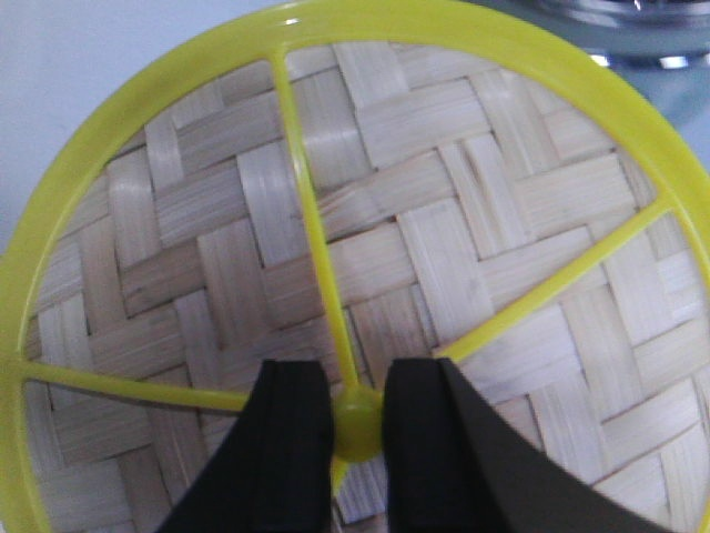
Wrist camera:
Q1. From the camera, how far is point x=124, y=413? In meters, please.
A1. 0.131m

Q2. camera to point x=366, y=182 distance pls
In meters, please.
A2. 0.133m

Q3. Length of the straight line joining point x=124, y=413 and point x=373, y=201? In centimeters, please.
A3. 7.8cm

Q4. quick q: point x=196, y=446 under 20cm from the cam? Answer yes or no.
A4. yes

